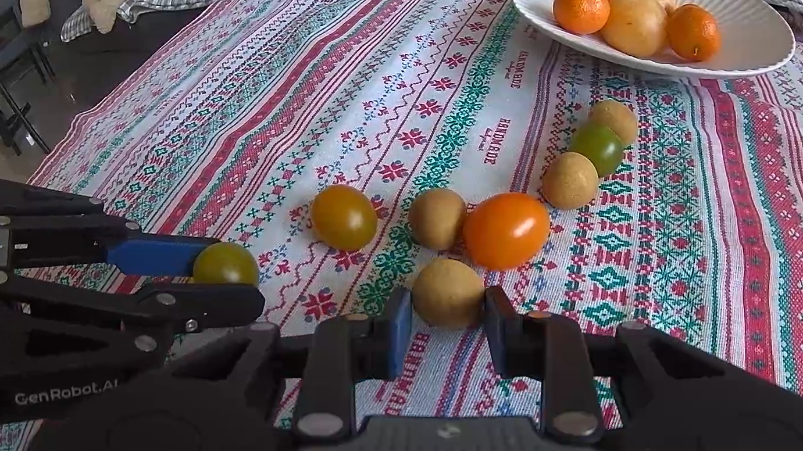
<question>Guess how far the white plate @ x=758, y=43 is from the lens. Measure in centimetres. No need to be exact. Reply in plain English.</question>
<answer>Estimated at 23 cm.</answer>
<question>how far is the amber tomato @ x=341, y=211 from the white plate @ x=758, y=43 in real life
Measure in centimetres. No need to be exact. Reply in plain English.</question>
<answer>29 cm</answer>
<question>Planning a pinch grasp on the orange tomato @ x=506, y=229: how wide is it in centimetres? No need to be exact. Reply in plain English.</question>
<answer>Best guess: 4 cm.</answer>
